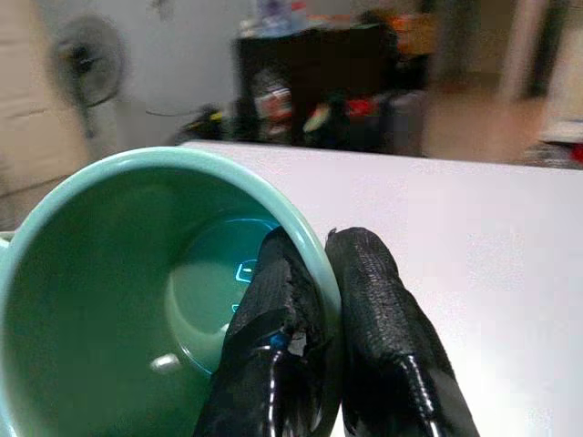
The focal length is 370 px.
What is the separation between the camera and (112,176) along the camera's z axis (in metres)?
0.08

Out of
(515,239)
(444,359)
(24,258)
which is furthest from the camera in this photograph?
(515,239)

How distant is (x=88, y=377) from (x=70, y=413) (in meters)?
0.01

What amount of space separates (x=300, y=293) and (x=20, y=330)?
2.84 inches

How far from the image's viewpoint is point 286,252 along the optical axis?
7.2cm

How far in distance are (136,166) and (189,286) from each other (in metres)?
0.07

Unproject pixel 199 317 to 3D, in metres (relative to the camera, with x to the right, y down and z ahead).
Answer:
(-0.034, 0.037, 0.134)

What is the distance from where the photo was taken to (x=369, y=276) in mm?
68

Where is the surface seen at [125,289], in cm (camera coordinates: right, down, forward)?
(-5.5, 2.4, 12.3)

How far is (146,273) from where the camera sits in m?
0.13

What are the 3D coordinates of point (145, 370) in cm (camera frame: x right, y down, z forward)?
(-4.7, 4.9, 11.8)

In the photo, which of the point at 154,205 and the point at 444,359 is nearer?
the point at 444,359

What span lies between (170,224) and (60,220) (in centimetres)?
4.2

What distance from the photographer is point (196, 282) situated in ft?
0.45

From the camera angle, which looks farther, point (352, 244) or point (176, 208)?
point (176, 208)

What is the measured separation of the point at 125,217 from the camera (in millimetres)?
106

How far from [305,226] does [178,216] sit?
0.06m

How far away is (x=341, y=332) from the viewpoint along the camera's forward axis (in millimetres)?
68

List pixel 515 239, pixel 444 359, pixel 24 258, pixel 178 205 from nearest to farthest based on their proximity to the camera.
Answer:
pixel 444 359 < pixel 24 258 < pixel 178 205 < pixel 515 239

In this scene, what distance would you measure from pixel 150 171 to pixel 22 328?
0.163ft

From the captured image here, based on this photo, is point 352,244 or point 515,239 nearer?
point 352,244

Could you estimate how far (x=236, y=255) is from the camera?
13.3cm

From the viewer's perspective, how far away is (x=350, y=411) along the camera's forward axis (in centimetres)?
6.6
